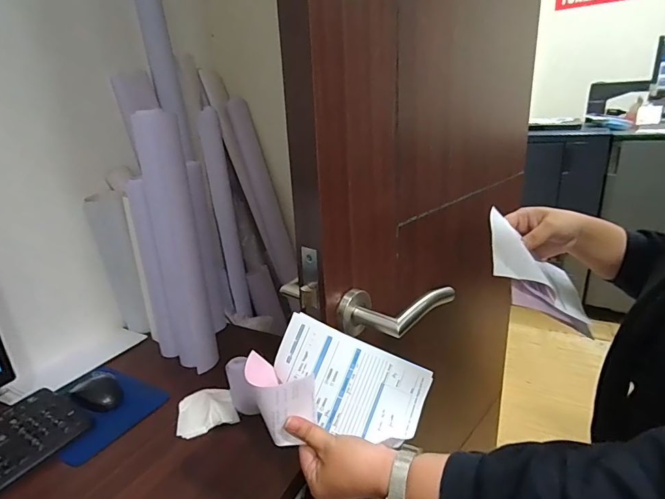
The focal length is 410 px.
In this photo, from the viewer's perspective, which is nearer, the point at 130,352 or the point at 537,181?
the point at 130,352

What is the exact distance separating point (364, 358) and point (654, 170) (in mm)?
2305

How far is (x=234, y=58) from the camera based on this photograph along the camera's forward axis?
117.0 centimetres

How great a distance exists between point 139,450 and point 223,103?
2.908ft

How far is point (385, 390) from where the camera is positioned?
0.436 meters

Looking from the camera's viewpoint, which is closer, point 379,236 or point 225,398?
point 379,236

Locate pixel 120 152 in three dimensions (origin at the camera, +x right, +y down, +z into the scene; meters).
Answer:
(-0.478, -0.219, 0.915)

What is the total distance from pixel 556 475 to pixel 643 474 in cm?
5.2

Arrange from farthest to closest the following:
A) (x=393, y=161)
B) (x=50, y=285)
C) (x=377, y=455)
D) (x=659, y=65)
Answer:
(x=659, y=65) → (x=50, y=285) → (x=393, y=161) → (x=377, y=455)

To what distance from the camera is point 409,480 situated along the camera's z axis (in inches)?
13.63

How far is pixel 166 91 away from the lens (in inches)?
38.34

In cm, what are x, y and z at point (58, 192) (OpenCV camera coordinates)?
(-53.6, -11.1, 79.2)

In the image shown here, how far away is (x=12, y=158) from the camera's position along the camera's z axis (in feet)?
2.203

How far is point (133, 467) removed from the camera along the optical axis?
0.595m

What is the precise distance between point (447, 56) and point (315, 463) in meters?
0.514

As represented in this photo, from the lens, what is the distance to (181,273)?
0.798 metres

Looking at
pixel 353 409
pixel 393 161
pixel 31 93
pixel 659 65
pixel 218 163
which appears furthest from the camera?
pixel 659 65

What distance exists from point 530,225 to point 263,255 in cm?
81.8

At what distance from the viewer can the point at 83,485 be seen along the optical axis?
56.5 cm

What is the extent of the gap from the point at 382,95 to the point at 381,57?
0.038 metres

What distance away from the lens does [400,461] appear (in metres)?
0.356

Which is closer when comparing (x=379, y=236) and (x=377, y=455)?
(x=377, y=455)

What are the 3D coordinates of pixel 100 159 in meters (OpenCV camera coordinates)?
(-0.498, -0.192, 0.870)
